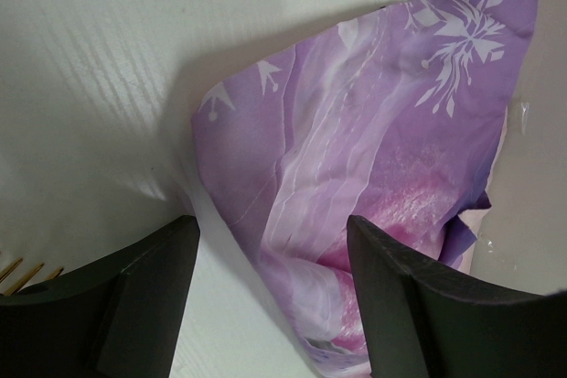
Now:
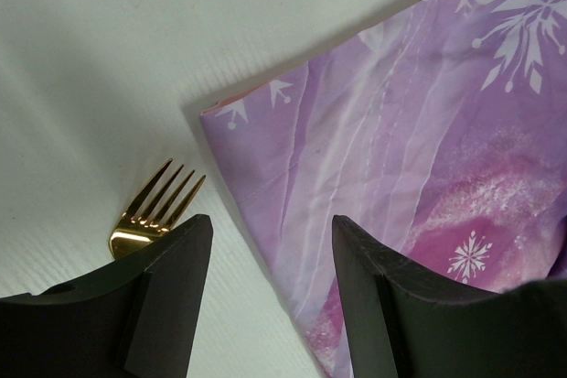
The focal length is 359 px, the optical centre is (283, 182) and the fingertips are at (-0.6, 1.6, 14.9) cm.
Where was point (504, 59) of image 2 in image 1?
[440, 83]
